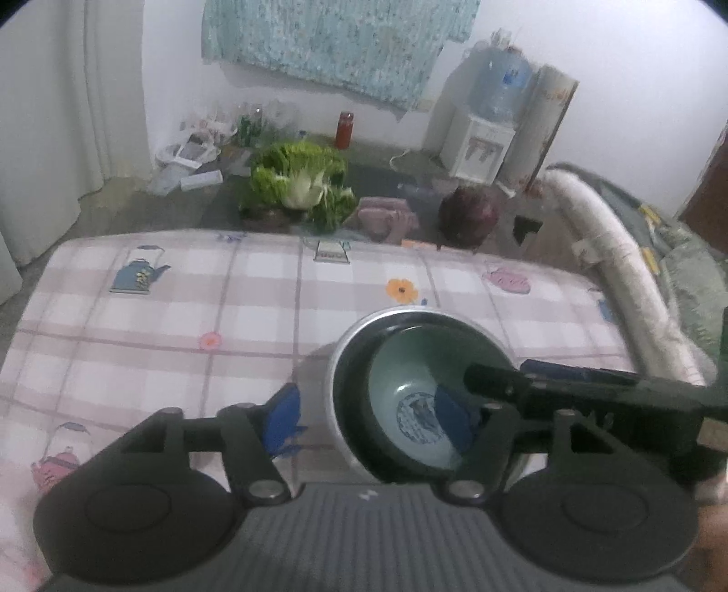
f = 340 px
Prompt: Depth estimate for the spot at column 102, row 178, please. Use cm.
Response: 111.5

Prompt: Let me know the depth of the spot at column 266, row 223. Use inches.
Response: 18.9

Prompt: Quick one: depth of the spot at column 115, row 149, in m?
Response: 1.093

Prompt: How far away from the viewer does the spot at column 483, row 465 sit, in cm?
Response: 6.8

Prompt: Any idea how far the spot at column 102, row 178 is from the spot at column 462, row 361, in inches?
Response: 65.5

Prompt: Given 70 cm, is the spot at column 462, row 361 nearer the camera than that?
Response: yes

